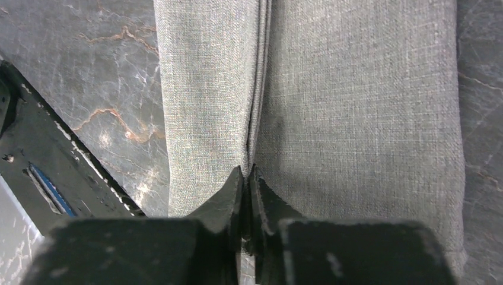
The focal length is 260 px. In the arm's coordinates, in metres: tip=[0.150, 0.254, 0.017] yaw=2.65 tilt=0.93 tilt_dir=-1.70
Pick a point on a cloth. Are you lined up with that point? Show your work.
Cloth: pixel (359, 155)
Going straight down, the gripper lands at: (253, 170)
Offset right in the picture: about 0.060 m
Offset up in the picture: about 0.012 m
Picture right, in the arm's axes = (cos(yaw), sin(yaw)) = (cos(2.65), sin(2.65)) = (-0.882, 0.472)
Picture up, in the arm's axes = (-sin(yaw), cos(yaw)) = (-0.472, -0.882)
Move = offset right * picture right + offset up * picture up = 0.060 * (-0.882, 0.472) + 0.012 * (-0.472, -0.882) = (-0.059, 0.018) m
Target = tip + move = (0.150, 0.254) + (-0.059, 0.018) = (0.091, 0.272) m
Length of the move = sqrt((-0.059)^2 + 0.018^2) = 0.062 m
Lined up (within 0.02 m)? 0.062 >= 0.02, so no
